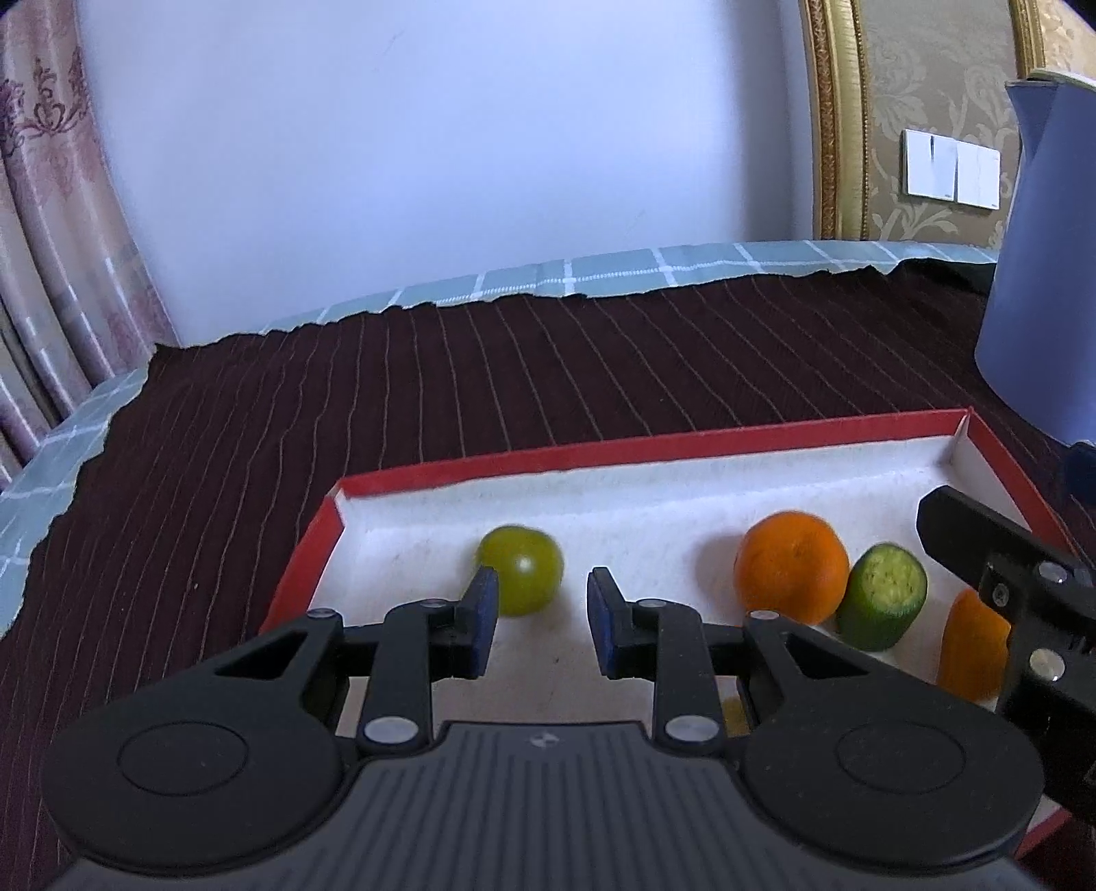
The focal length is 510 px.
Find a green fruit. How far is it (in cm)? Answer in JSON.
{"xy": [527, 561], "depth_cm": 17.9}
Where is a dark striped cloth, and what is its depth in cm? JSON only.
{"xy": [177, 536], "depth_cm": 25.9}
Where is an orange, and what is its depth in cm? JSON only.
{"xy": [793, 561], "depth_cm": 15.0}
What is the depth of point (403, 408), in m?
0.321
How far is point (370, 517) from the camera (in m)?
0.224
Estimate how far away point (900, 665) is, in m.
0.140
